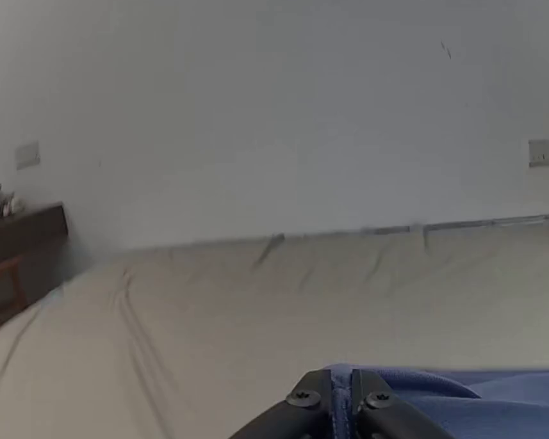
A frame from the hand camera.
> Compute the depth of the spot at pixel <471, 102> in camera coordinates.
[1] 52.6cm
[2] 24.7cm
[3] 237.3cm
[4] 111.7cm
4
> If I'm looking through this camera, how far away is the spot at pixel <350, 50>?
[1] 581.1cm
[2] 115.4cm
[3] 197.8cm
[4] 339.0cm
2
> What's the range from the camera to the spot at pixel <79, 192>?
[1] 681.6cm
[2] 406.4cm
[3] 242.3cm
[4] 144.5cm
4
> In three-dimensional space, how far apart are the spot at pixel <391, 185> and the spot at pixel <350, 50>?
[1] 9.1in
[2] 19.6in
2
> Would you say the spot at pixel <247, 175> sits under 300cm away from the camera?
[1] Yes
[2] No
1
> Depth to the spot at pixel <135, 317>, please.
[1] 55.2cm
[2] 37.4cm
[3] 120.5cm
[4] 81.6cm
4
